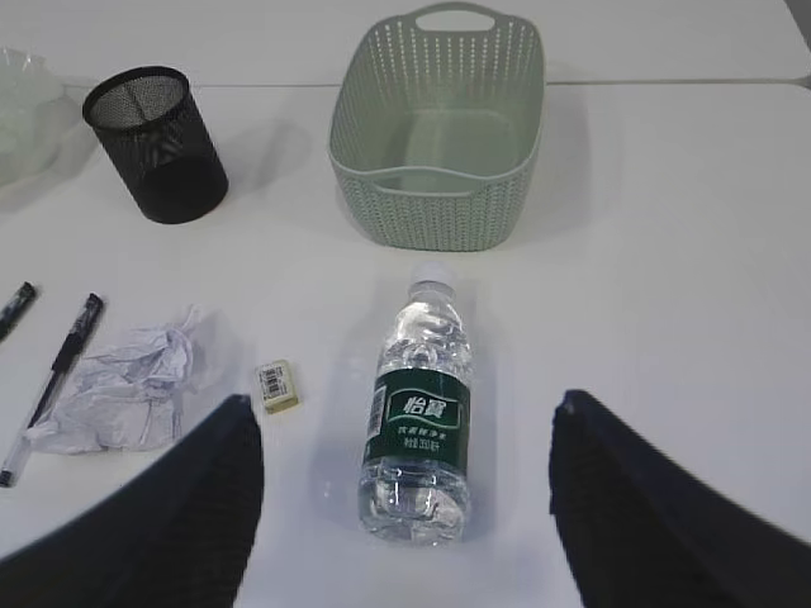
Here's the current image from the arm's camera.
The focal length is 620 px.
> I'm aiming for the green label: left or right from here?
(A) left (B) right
(B)
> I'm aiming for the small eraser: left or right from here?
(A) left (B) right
(A)
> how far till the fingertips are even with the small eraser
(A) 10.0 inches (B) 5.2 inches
(A)
